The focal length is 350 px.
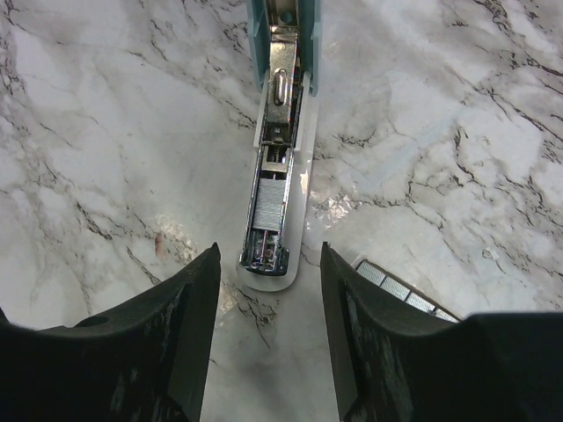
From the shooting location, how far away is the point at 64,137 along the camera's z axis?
197 mm

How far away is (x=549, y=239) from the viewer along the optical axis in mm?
159

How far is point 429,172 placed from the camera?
17.0 centimetres

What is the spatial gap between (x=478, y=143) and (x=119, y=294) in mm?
197

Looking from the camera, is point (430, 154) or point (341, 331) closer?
point (341, 331)

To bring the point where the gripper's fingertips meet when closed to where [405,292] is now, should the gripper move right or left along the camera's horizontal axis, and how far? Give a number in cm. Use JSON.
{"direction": "right", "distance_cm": 6.1}

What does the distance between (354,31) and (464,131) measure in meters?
0.08

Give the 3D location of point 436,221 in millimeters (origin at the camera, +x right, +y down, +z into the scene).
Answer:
(74, 4, 166)

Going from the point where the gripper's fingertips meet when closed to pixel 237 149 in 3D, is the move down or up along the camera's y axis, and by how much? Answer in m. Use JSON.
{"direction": "up", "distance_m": 0.053}

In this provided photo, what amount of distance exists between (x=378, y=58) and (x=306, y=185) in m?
0.08

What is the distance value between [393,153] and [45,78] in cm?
20.7

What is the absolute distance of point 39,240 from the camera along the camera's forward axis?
0.19 metres

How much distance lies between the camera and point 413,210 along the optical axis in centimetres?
16.8

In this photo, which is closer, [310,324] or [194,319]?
[194,319]

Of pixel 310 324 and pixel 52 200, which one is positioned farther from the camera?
pixel 52 200

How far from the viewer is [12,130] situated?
0.662 ft

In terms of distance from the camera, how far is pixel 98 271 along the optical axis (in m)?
0.18

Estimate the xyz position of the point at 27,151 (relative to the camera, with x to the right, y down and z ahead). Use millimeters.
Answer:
(-149, -36, 198)

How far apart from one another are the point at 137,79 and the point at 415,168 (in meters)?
0.16

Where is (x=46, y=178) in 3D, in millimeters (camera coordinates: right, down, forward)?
(-135, -20, 194)

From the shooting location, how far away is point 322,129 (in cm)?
18.0

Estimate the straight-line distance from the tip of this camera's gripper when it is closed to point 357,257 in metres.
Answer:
0.05

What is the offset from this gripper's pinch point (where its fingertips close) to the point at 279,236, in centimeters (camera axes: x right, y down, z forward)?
(0.4, -1.0, 0.1)

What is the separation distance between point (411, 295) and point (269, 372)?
7.5 centimetres

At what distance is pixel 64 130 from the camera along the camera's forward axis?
0.20 meters

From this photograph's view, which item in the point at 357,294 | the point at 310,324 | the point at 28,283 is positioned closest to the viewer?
the point at 357,294

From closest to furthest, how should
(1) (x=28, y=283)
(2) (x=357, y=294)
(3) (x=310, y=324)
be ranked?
(2) (x=357, y=294)
(3) (x=310, y=324)
(1) (x=28, y=283)
